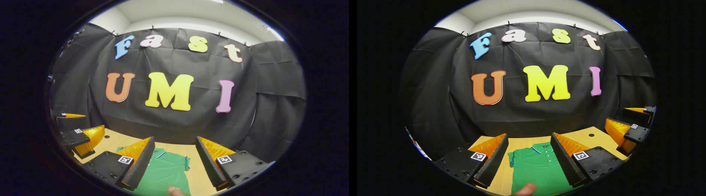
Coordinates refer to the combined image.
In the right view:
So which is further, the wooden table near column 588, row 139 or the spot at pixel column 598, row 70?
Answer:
The spot at pixel column 598, row 70
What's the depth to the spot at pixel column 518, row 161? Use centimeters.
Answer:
36.5 centimeters
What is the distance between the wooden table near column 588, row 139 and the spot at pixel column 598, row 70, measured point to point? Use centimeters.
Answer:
66.5 centimeters
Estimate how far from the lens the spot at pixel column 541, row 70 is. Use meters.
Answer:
0.604 meters
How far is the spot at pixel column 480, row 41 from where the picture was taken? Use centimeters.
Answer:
49.6 centimeters
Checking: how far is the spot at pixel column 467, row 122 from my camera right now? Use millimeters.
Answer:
588 millimeters
